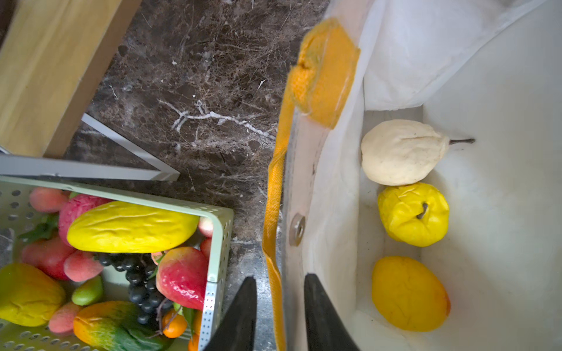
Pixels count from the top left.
What is the depth value of the pale pear at column 401, row 151?
A. 0.33 metres
B. 0.20 metres
Answer: B
distance from the mango-coloured fruit at column 407, row 293 to the pale pear at column 401, row 151?
A. 0.22 metres
B. 0.14 metres
Answer: B
Which is nearer to us in this shot, the mango-coloured fruit at column 407, row 293 or point column 266, row 101?
A. point column 266, row 101
B. the mango-coloured fruit at column 407, row 293
Answer: B
How far from the camera would you say point column 463, row 132 is?
A. 0.20 metres
B. 0.10 metres
C. 0.38 metres
Answer: A
So is point column 209, row 120 further from the camera than 0.2 metres, would you say?
A. Yes
B. No
Answer: A
the depth at point column 386, row 262?
A. 0.23 metres
B. 0.16 metres
Answer: A
Looking at this photo, is point column 134, row 295 or point column 165, row 41 farther from where the picture was taken?
A. point column 165, row 41
B. point column 134, row 295
Answer: A
